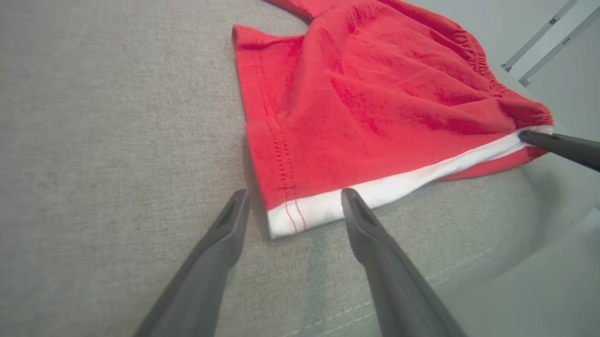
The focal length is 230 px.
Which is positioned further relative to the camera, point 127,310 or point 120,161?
point 120,161

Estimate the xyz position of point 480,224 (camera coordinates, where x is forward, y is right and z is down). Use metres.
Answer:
(0.178, 0.144, 0.049)

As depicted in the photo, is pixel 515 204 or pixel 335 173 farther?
pixel 515 204

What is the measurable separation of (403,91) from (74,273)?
0.759 feet

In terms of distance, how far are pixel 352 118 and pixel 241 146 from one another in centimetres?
7.7

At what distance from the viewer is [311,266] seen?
0.117 metres

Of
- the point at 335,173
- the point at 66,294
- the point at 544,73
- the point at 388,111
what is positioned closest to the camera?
the point at 66,294

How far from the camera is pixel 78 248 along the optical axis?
0.085 metres

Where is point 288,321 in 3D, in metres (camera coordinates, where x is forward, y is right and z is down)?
(0.102, -0.004, 0.071)

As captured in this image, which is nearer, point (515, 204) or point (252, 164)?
point (252, 164)

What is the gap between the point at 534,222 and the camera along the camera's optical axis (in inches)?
8.17

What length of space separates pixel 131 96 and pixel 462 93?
262 millimetres

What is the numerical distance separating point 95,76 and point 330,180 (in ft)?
0.453

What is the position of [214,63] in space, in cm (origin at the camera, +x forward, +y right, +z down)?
(15.1, -5.5, -6.5)

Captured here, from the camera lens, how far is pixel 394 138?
167 mm

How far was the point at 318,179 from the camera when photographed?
0.417ft

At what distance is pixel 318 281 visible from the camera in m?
0.115

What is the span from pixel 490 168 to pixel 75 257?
11.23 inches

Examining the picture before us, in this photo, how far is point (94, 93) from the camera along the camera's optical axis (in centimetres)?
11.4

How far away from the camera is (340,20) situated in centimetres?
19.7

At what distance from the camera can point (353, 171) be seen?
138 millimetres

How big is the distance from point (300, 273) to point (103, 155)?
0.107 meters

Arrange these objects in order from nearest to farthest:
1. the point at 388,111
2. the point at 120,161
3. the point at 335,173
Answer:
the point at 120,161 → the point at 335,173 → the point at 388,111
